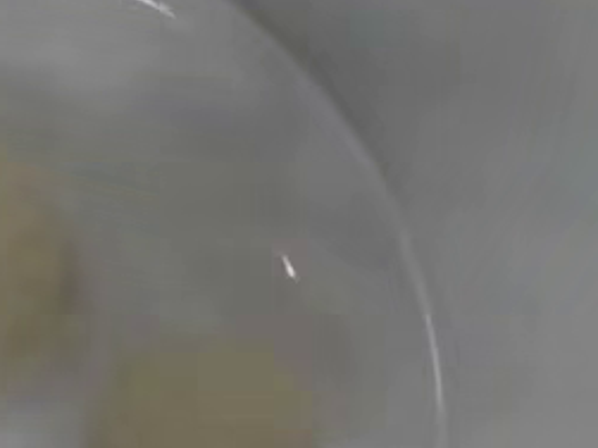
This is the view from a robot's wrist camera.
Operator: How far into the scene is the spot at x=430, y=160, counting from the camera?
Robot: 28.5 cm
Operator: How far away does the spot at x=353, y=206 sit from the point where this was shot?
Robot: 24.3 cm
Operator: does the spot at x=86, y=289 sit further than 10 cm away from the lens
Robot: yes
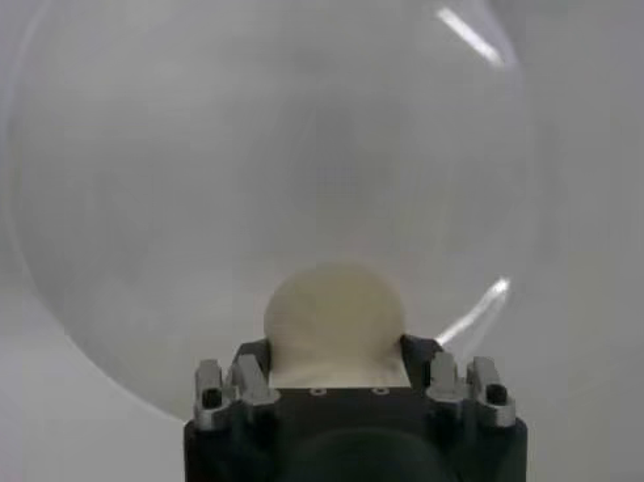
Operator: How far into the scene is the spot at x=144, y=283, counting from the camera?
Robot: 25.2 cm
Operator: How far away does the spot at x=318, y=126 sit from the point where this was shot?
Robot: 27.1 cm
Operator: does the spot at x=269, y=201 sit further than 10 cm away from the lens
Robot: yes
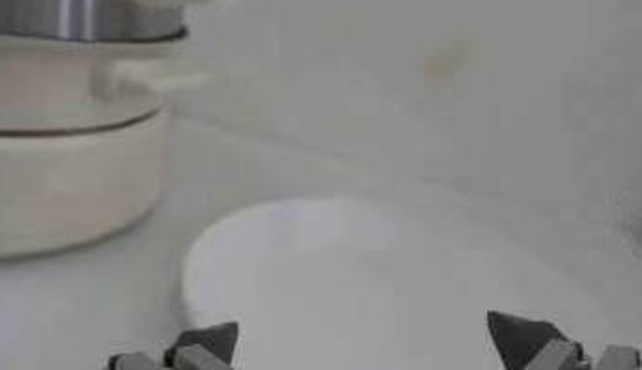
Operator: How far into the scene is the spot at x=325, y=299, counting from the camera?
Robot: 44.0 cm
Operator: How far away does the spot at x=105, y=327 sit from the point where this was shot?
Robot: 36.9 cm
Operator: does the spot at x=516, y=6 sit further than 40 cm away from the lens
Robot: yes
